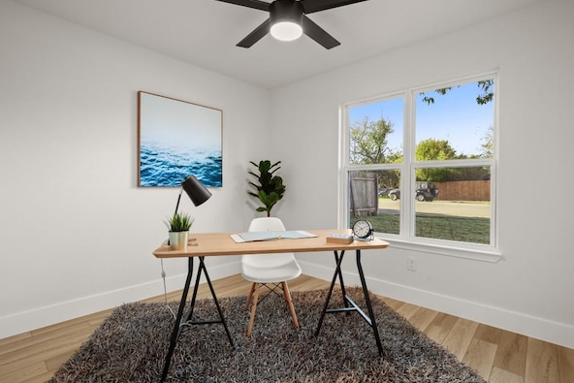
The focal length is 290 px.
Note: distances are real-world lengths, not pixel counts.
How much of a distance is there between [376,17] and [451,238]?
2.17 metres

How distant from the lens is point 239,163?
396 centimetres

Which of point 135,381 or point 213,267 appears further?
point 213,267

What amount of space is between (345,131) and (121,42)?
8.56ft

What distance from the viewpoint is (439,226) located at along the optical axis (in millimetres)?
2905

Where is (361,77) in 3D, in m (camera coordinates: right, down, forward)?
(0.87, -1.34, 3.32)

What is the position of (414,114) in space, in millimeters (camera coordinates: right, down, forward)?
(1360, -816, 3024)

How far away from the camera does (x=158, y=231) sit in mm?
3183

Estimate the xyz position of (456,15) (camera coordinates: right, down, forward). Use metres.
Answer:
(1.45, -1.50, 2.42)

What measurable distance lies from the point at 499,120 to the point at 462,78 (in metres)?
0.54

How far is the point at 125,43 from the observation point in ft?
9.51

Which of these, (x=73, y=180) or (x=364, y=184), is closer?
(x=73, y=180)

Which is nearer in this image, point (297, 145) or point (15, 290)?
point (15, 290)

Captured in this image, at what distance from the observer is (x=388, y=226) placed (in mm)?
3257

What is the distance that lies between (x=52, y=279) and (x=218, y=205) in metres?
1.77

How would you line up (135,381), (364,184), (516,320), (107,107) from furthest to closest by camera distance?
(364,184)
(107,107)
(516,320)
(135,381)

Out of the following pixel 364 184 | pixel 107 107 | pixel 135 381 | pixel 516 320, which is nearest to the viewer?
pixel 135 381

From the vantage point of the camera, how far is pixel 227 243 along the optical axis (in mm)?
1973

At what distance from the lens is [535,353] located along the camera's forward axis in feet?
6.75

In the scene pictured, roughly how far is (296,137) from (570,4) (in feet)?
9.29

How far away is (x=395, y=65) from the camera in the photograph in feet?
10.0

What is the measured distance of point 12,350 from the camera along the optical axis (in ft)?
7.02

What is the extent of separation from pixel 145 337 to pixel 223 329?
22.6 inches
